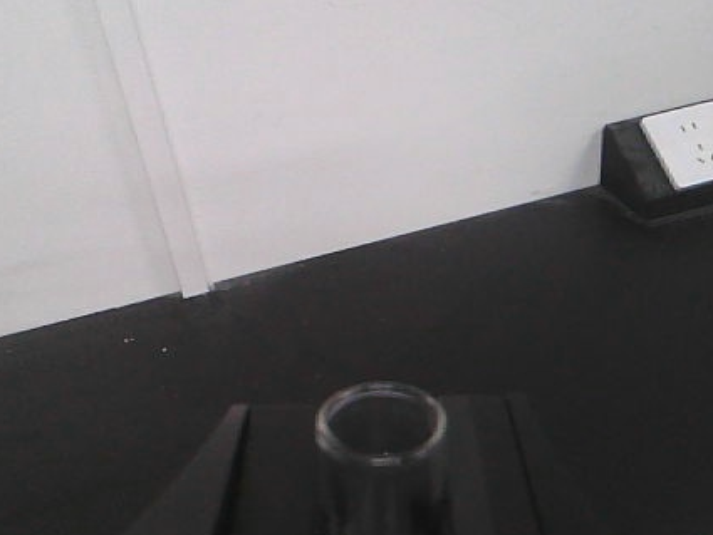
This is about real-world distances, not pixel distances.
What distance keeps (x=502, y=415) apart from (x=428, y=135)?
692 millimetres

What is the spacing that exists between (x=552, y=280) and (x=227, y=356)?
0.298 metres

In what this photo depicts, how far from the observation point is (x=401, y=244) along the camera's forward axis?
82.5 centimetres

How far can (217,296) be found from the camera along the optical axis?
2.591 ft

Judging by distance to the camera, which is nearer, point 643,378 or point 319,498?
point 319,498

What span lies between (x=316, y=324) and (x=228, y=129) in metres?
0.190

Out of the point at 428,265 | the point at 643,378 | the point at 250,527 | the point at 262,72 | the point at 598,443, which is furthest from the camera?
the point at 428,265

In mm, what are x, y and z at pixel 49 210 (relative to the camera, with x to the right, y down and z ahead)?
(-269, -50, 728)

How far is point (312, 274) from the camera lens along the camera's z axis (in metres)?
0.800

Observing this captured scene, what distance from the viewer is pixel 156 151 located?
72.2 cm

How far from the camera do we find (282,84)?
0.726 m

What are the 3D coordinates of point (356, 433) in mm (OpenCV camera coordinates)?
(0, 22, 108)

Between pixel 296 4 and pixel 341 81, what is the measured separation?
0.264 feet

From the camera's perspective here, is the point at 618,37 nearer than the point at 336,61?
No

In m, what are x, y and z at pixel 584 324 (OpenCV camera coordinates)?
(0.191, 0.048, 0.686)

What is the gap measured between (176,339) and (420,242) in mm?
256

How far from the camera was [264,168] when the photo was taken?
762 mm

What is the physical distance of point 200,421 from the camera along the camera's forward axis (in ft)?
2.121

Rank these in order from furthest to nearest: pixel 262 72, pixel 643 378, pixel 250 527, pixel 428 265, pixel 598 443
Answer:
pixel 428 265
pixel 262 72
pixel 643 378
pixel 598 443
pixel 250 527

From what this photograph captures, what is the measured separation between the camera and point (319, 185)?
788 mm

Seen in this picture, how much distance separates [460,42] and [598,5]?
139mm

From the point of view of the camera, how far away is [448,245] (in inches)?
31.97

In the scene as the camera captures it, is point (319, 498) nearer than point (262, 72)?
Yes
